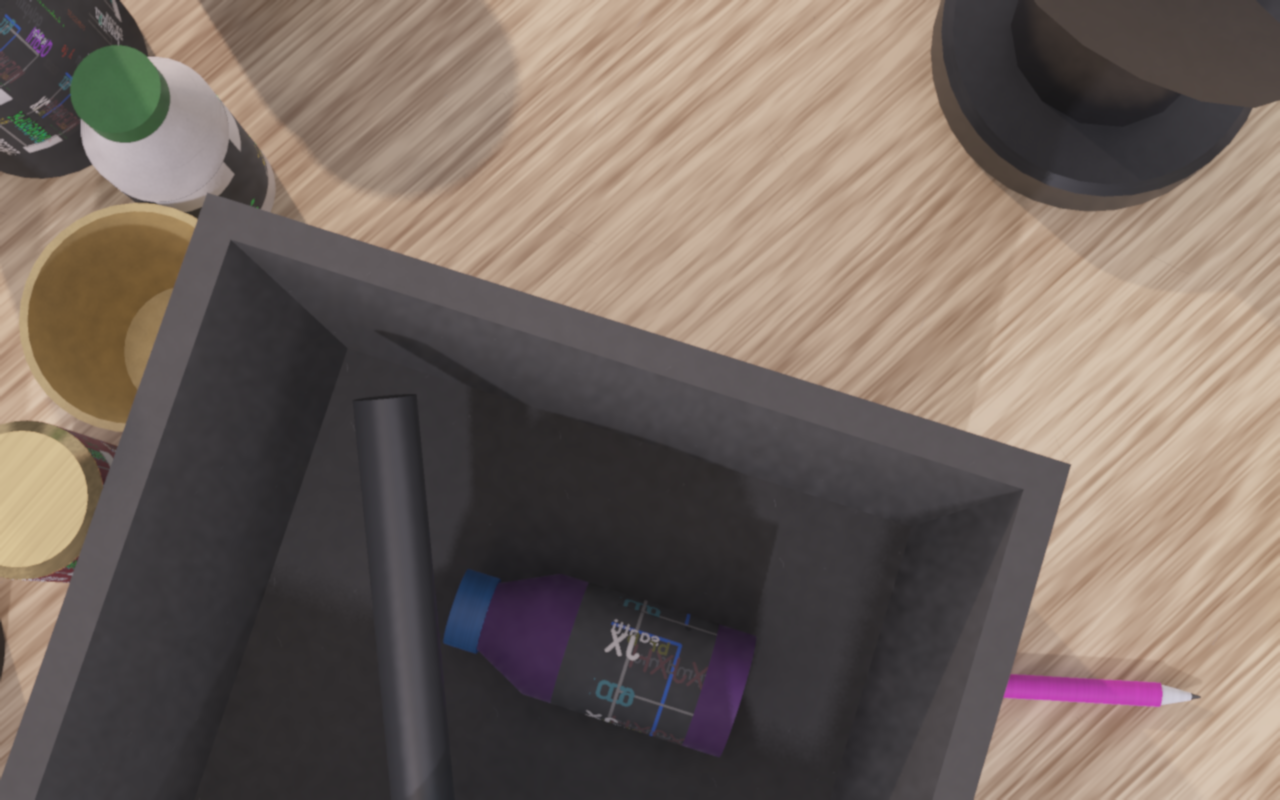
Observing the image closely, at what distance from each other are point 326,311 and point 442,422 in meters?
0.116

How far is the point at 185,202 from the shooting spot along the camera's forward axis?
0.678m

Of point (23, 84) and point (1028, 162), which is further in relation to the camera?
point (1028, 162)

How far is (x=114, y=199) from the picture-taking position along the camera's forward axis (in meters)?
0.760

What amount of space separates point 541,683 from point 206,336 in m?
0.217

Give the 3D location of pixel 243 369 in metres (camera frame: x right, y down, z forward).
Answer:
(-0.127, -0.010, 0.595)

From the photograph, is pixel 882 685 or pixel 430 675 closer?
pixel 430 675

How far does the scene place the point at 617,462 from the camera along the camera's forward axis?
0.745 m

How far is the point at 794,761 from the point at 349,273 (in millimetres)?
303

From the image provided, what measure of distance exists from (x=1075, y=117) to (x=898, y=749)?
0.886ft

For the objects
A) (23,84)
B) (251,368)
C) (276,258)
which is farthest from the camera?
(23,84)

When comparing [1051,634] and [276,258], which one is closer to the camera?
[276,258]

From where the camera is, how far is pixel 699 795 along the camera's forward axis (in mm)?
729

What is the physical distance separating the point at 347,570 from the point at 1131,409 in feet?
1.057

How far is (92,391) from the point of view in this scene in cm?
69.9

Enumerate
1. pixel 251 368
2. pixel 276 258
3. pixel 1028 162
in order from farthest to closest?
pixel 1028 162
pixel 251 368
pixel 276 258

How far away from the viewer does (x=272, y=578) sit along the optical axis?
73.9 centimetres

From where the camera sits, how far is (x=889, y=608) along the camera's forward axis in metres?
0.731

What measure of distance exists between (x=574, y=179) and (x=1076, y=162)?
20.1cm

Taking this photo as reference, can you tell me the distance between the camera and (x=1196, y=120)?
72.8cm

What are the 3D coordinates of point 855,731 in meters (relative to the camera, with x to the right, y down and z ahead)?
(0.083, 0.128, 0.717)

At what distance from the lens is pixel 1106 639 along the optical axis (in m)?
0.739

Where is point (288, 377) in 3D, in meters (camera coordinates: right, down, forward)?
(-0.125, -0.008, 0.662)
